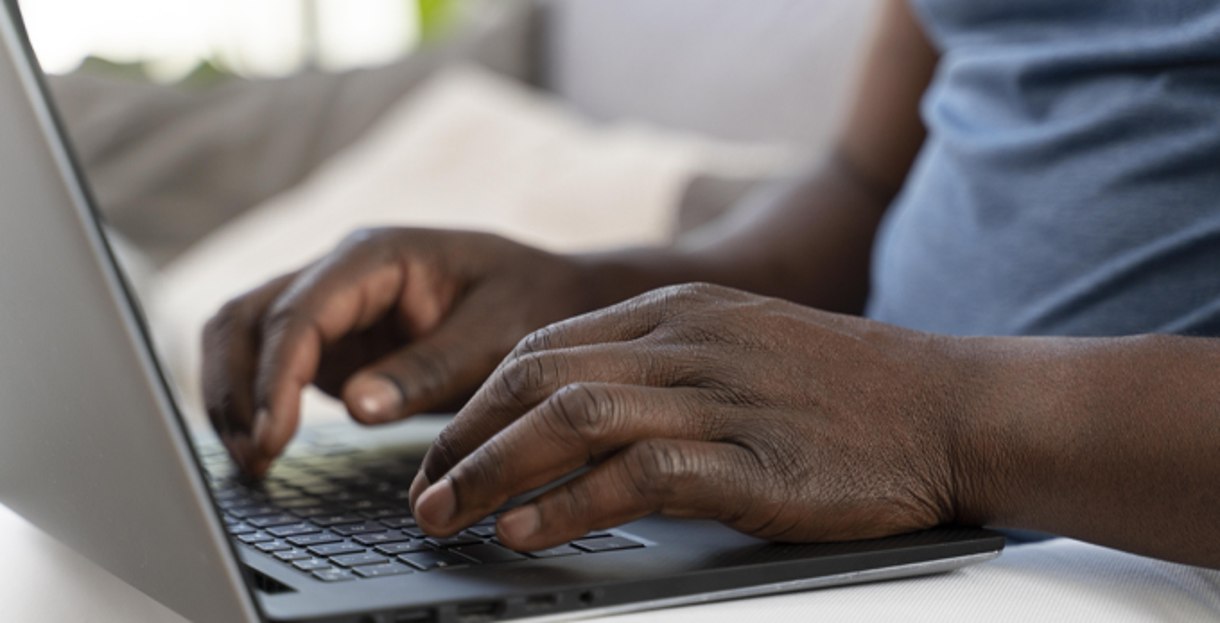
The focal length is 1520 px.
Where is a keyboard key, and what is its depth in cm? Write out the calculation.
Pixel: (607, 544)
Edge pixels: (573, 544), (643, 544)
Size in pixels = 643 - 573 = 70 px
Actual size ≈ 1.8 cm
Distance from the camera = focal length * actual size / size in pixels = 1520 * 1.8 / 70 = 39.1 cm
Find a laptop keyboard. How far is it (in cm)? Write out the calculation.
Pixel: (357, 517)
Edge pixels: (214, 492), (641, 546)
Size in pixels = sqrt((641 - 214)^2 + (546 - 492)^2) = 430 px
Actual size ≈ 11.9 cm
Distance from the camera = focal length * actual size / size in pixels = 1520 * 11.9 / 430 = 42.1 cm
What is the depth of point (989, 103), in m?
0.579
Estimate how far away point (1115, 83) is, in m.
0.516
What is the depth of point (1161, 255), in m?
0.477
